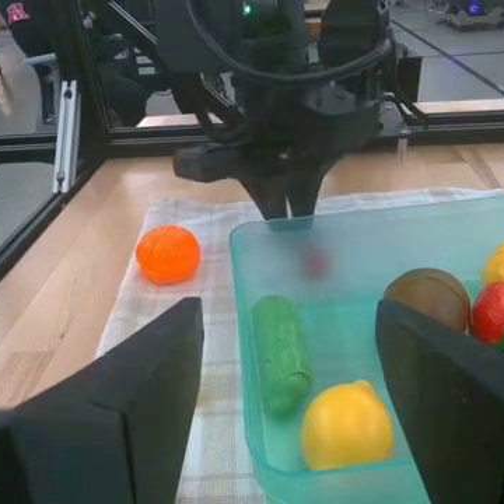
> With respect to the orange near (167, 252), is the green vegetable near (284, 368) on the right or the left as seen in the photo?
right
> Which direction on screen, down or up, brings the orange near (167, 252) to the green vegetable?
down
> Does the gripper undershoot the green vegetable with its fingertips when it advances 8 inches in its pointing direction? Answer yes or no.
no
